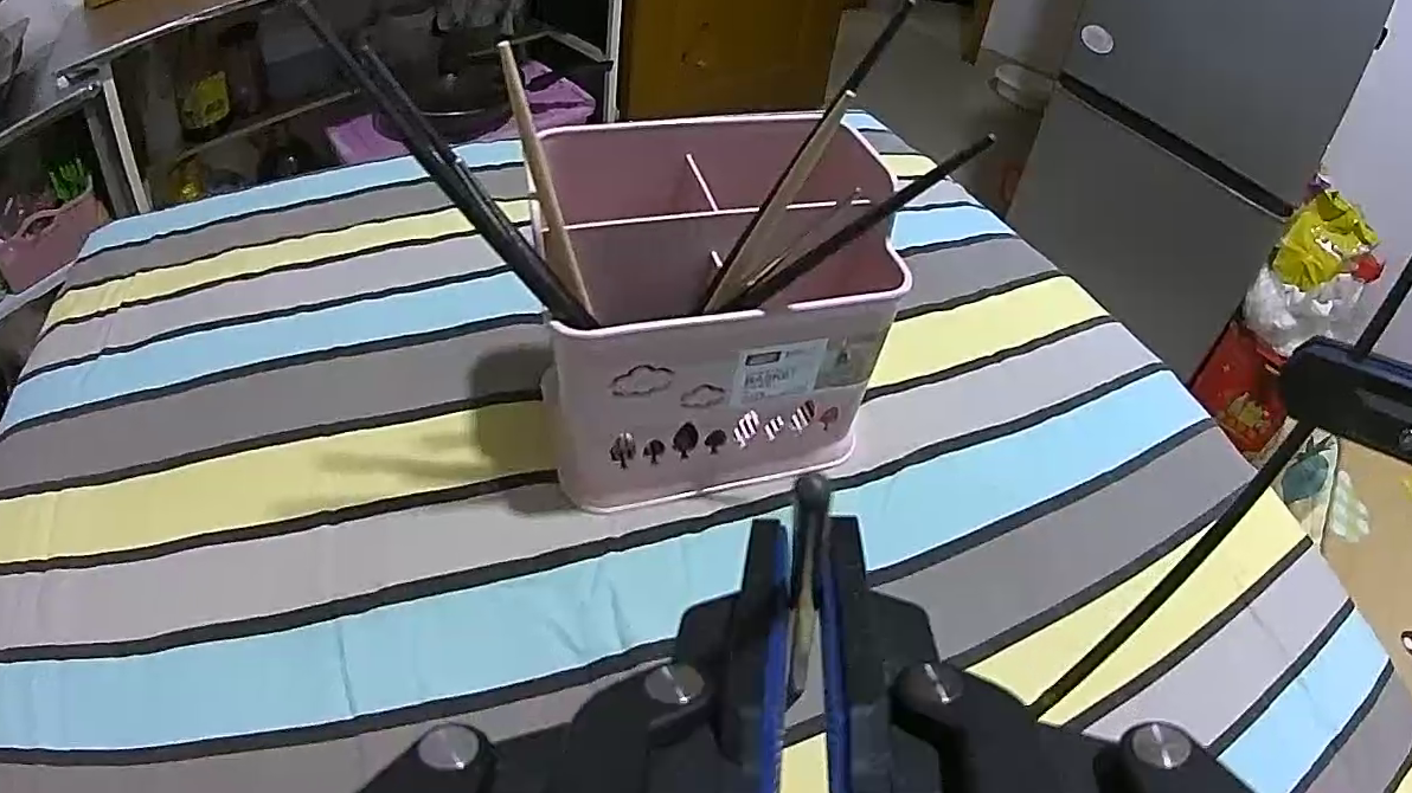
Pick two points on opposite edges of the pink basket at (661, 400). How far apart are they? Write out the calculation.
True size ≈ 16.9 cm
Edges: (712, 119), (738, 483)
Size in the image = √((738 - 712)² + (483 - 119)²) = 365 px
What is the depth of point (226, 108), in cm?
104.7
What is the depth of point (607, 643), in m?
0.27
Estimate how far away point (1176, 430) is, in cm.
40.5
